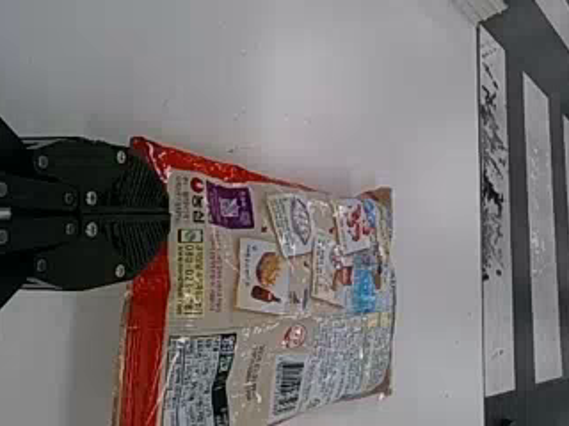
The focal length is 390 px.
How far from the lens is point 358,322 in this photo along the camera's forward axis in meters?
0.261

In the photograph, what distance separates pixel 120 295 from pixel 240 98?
0.518 feet

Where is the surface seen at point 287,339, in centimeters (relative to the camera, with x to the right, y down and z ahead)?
(0.2, 7.3, 22.3)

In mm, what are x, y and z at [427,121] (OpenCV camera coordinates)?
(168, -107, 449)

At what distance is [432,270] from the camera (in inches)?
16.61

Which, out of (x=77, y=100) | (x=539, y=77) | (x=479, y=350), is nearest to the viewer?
(x=77, y=100)

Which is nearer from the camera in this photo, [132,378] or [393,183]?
[132,378]

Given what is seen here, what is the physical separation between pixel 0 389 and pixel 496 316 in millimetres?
2487

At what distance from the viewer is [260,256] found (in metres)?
0.215

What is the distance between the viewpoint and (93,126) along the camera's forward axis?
0.704 feet

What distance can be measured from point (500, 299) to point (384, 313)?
7.695ft

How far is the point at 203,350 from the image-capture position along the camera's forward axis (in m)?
0.195

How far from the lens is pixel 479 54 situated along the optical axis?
238.8cm

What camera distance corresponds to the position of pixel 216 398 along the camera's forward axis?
0.201m

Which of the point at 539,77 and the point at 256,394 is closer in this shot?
the point at 256,394

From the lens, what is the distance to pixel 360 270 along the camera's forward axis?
26.3 centimetres

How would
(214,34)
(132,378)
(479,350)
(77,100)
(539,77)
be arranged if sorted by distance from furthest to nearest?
1. (539,77)
2. (479,350)
3. (214,34)
4. (77,100)
5. (132,378)

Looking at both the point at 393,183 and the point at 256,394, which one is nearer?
the point at 256,394

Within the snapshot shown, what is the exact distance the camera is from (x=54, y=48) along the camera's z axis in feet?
0.675

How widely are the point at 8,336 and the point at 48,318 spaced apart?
0.017 m

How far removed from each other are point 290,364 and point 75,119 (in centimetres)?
18.3

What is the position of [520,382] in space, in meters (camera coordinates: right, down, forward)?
(1.428, 1.031, 2.308)

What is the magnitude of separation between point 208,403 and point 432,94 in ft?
1.379
